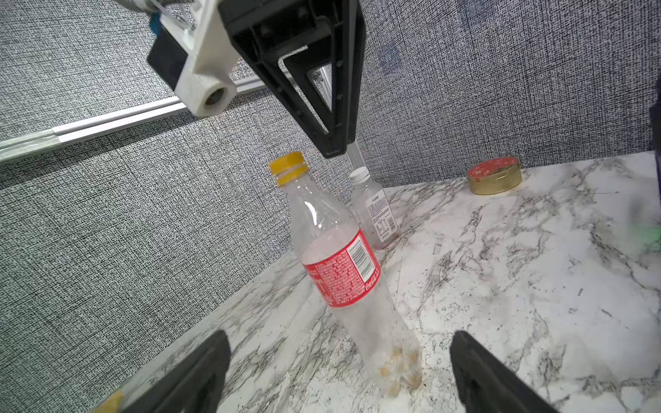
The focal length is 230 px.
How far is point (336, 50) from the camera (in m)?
0.123
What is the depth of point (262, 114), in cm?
71.6
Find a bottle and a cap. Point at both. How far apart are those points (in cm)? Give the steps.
Bottle: at (334, 253), depth ≈ 17.9 cm
Cap: at (290, 167), depth ≈ 18.8 cm
Gap in the image plane ≈ 7.3 cm
Depth gap = 18.8 − 17.9 = 0.9 cm
Distance = √(gap in the image plane² + depth gap²) = √(7.3² + 0.9²) = 7.4 cm
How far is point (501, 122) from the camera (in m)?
0.552
